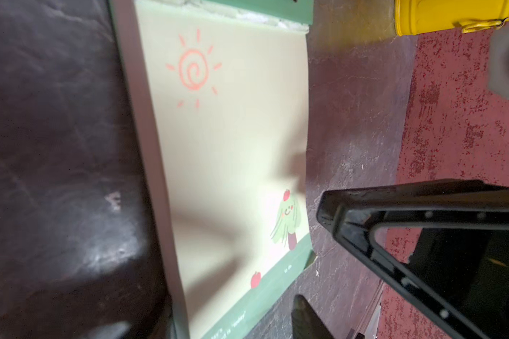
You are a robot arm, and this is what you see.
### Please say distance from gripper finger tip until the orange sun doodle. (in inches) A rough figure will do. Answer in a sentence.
The orange sun doodle is 3 inches away.

